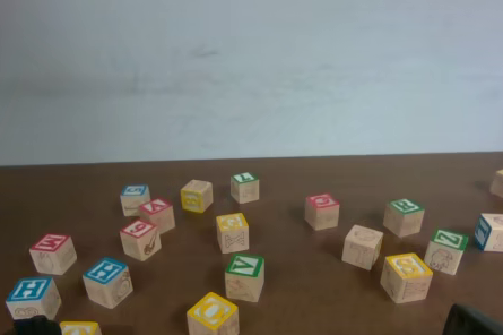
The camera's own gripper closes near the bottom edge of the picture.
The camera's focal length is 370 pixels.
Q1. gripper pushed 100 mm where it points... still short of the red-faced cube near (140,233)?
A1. Yes

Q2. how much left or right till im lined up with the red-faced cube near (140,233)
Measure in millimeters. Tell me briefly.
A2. 106 mm to the left or so.

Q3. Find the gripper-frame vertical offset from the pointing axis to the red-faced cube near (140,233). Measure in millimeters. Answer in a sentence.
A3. You'd move 130 mm down.

